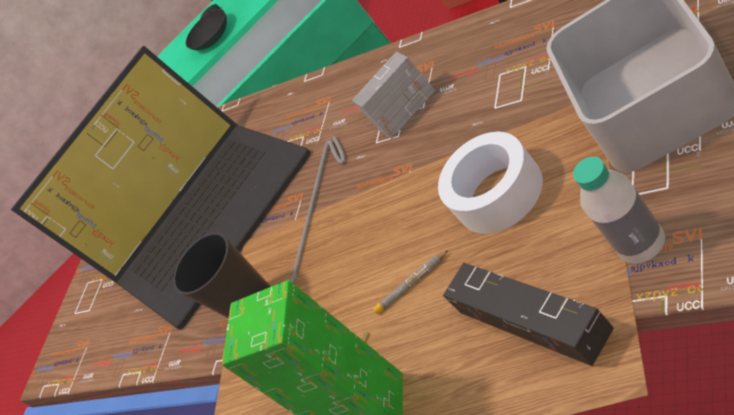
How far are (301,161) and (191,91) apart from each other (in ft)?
0.830

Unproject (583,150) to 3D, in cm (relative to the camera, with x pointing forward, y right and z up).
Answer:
(104.3, 24.7, 6.6)

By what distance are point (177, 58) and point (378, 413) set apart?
4.643 feet

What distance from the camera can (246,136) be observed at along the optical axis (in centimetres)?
147.8

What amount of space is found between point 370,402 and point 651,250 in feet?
1.042

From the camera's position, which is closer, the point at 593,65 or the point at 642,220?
the point at 642,220

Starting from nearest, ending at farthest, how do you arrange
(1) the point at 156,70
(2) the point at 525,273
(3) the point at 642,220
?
(3) the point at 642,220 < (2) the point at 525,273 < (1) the point at 156,70

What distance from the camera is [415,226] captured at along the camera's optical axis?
1135 mm

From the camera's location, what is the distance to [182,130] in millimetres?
1474

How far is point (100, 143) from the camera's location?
141.7cm

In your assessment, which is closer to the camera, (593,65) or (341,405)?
(341,405)

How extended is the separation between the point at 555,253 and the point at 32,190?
2.667ft

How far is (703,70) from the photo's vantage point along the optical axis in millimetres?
901

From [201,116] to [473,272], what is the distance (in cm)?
67.4

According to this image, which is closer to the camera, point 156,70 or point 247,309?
point 247,309

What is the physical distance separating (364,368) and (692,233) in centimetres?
35.3

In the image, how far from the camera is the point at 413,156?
3.997 ft

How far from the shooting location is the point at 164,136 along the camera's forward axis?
4.795 ft

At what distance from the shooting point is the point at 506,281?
3.094ft

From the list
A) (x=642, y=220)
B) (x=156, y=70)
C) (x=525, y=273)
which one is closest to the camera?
(x=642, y=220)

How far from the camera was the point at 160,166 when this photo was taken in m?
1.464

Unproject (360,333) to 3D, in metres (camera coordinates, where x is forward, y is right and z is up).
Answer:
(1.083, -0.008, -0.149)

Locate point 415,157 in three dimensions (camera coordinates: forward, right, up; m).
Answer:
(1.213, 0.065, 0.066)
